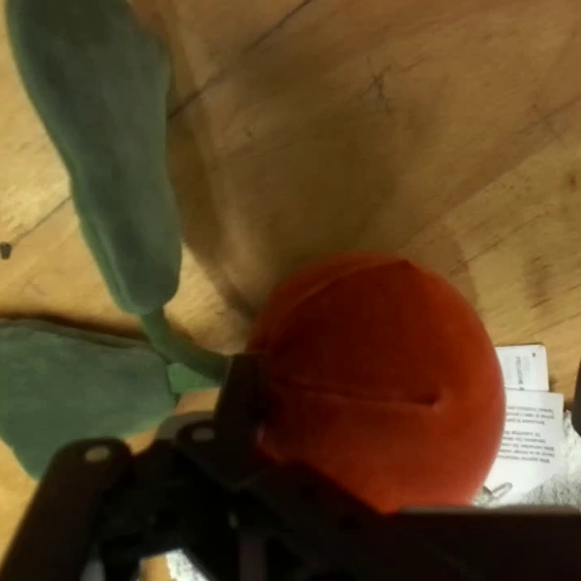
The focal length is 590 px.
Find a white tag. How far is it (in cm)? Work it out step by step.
Location: (521, 357)
Edges: (520, 345), (523, 389)
Span in the image = sqrt((523 - 520)**2 + (389 - 345)**2) = 44 px
Actual span ~ 1.6 cm
Distance = focal length * actual span / span in the image = 590 * 1.6 / 44 = 21.5 cm
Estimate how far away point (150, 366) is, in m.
0.206
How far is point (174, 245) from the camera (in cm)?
17.2
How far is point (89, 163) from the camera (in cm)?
15.2
